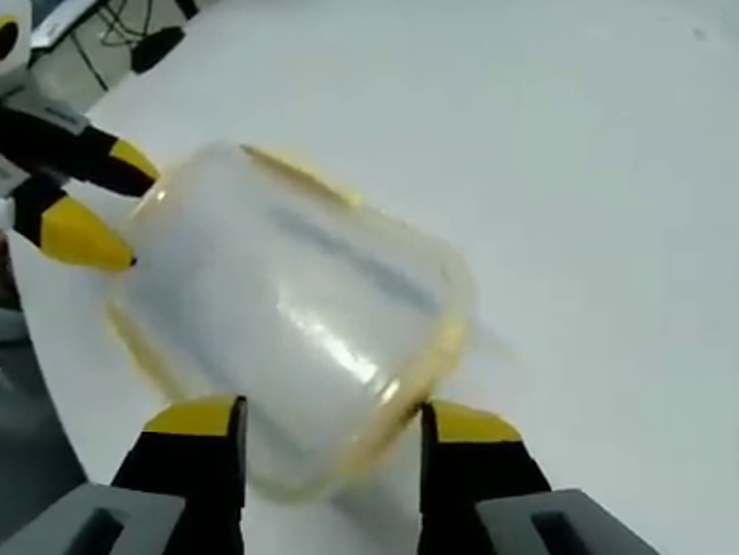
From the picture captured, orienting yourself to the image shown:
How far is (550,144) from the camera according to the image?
231 millimetres

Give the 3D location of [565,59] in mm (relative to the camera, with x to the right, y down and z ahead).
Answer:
(165, -168, 261)

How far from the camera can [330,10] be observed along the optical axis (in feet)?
1.27

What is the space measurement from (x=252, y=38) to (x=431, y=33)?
0.22 meters

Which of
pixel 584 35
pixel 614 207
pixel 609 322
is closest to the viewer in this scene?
pixel 609 322

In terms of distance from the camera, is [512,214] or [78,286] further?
[78,286]

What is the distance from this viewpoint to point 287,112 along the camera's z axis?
1.020 feet

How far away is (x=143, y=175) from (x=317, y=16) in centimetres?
31.8

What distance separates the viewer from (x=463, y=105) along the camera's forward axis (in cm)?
26.5

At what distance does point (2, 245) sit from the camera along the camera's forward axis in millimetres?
409

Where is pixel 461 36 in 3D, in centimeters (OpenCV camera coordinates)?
(8.7, -20.9, 30.3)

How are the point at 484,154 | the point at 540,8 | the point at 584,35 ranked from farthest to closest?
the point at 540,8
the point at 584,35
the point at 484,154

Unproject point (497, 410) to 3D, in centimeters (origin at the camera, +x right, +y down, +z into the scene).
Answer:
(6.1, 6.3, 17.5)

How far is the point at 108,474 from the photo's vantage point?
0.20 meters

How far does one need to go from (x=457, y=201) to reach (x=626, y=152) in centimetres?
12.2

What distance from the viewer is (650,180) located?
200 mm

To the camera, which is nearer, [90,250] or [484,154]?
[90,250]

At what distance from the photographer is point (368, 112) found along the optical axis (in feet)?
0.93

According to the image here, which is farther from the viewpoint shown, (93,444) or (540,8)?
(540,8)

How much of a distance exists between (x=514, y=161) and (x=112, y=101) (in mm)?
540

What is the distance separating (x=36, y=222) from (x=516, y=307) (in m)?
0.23

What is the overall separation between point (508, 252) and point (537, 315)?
0.04 meters

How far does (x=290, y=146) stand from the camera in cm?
28.8
